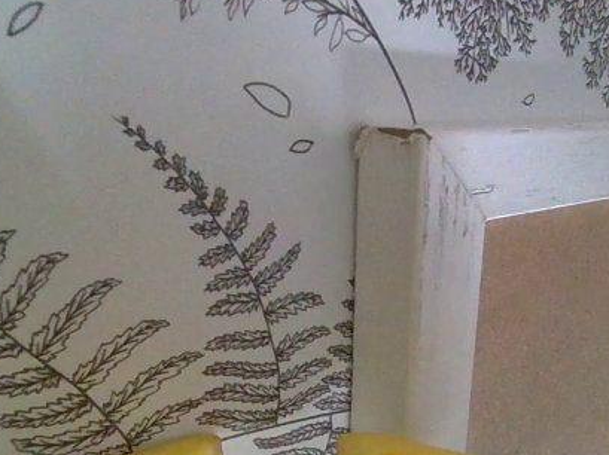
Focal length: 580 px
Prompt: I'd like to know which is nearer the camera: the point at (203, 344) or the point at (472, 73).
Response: the point at (203, 344)

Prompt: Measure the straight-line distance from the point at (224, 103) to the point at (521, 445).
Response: 4.1 inches

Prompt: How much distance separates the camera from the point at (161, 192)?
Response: 3.1 inches

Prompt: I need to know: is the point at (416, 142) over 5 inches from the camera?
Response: nope

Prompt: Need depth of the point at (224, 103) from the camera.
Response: 3.3 inches

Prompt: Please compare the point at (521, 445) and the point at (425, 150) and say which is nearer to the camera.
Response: the point at (425, 150)

